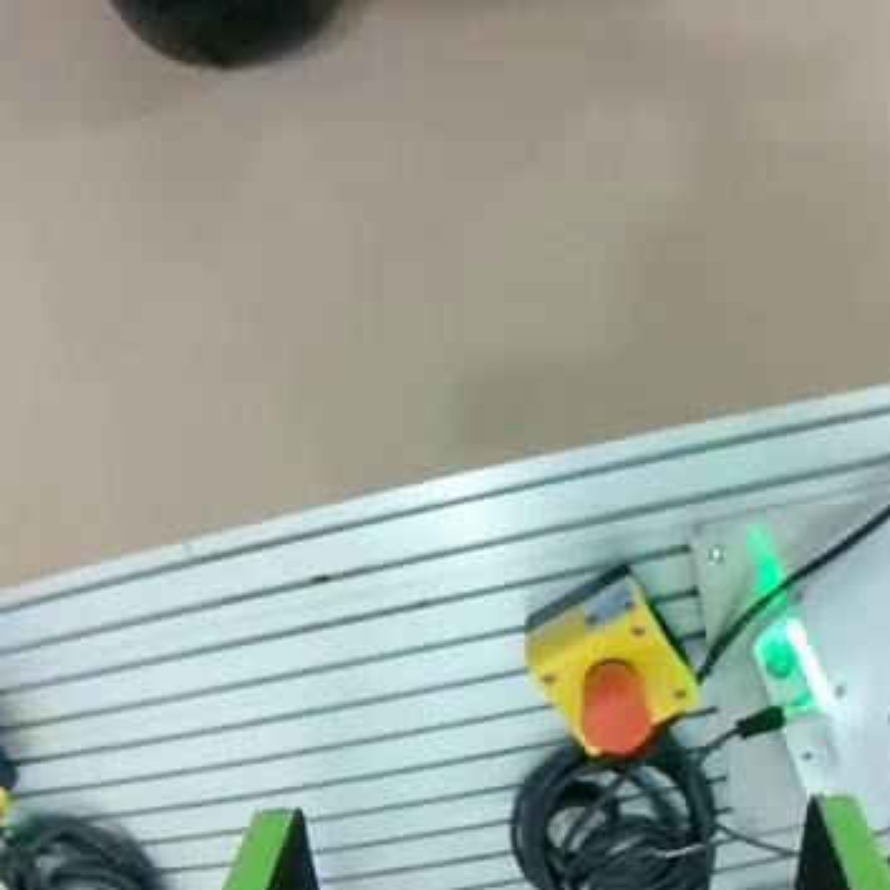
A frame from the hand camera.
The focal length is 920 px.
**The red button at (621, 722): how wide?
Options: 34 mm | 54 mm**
34 mm

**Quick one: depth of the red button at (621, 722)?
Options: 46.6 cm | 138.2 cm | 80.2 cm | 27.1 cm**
46.6 cm

